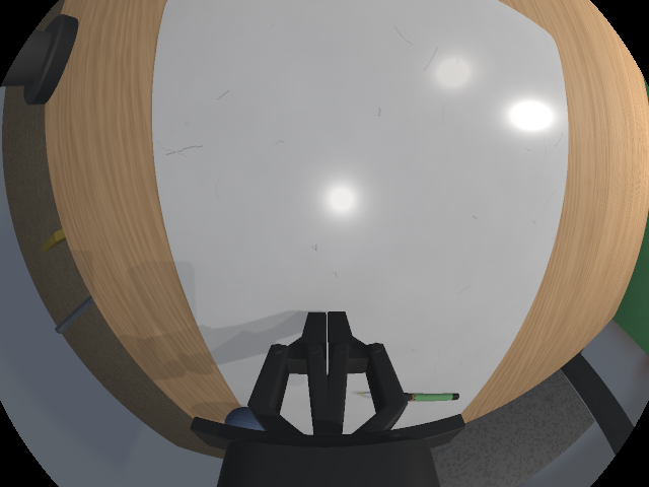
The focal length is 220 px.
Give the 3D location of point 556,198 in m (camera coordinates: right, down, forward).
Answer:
(0.163, -0.032, 0.095)

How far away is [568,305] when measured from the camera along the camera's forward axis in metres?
0.14

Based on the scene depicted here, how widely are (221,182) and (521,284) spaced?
20.6cm

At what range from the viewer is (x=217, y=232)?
104 mm

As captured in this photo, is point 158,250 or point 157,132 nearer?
point 157,132

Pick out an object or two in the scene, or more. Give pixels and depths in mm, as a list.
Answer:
- pen [426,397]: 158 mm

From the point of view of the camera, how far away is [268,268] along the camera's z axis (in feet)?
0.36

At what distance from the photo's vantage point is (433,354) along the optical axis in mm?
141

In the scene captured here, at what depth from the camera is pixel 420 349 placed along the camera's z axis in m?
0.14

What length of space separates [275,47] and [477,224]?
0.440 feet

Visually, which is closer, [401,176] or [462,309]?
[401,176]

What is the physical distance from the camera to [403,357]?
0.14 m

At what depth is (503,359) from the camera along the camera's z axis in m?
0.16

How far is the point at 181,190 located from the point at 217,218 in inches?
1.00

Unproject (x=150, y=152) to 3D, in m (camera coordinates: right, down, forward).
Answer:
(-0.093, -0.048, 0.087)

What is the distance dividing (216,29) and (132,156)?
3.21 inches

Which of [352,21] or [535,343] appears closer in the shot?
[352,21]

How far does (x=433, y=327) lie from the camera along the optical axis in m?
0.13
